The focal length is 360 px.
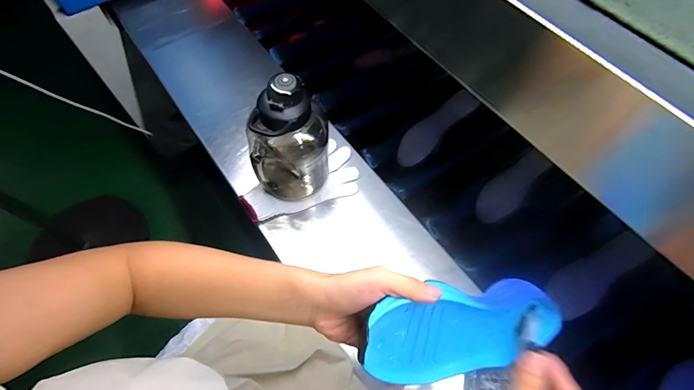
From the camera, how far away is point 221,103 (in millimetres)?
745

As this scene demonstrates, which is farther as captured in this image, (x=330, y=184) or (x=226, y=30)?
(x=226, y=30)

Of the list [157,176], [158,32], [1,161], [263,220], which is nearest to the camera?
[263,220]

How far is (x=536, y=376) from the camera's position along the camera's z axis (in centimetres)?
27.8

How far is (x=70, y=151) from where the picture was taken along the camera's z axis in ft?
4.288

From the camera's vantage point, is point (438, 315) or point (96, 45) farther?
point (96, 45)

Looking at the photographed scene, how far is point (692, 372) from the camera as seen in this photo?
553 millimetres

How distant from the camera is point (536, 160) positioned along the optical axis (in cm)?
68.5

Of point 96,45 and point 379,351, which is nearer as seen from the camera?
point 379,351

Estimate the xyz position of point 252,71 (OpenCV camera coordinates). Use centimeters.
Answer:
(-21.1, -27.6, 81.2)

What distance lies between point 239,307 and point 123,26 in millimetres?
797

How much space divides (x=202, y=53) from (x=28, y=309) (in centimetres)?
71.7

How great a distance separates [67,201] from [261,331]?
4.171ft

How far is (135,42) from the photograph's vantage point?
2.580 feet

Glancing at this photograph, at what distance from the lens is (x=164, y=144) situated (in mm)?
1199

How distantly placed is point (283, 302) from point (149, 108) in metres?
1.012

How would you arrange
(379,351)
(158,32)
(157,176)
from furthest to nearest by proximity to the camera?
(157,176) → (158,32) → (379,351)

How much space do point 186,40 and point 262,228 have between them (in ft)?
1.650

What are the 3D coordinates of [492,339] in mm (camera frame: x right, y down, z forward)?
(144, 143, 362)

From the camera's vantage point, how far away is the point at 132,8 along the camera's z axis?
0.815 metres

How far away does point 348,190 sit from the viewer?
66.4cm

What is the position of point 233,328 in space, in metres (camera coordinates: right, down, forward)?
(-0.172, 0.203, 0.545)

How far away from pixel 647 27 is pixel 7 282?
485mm
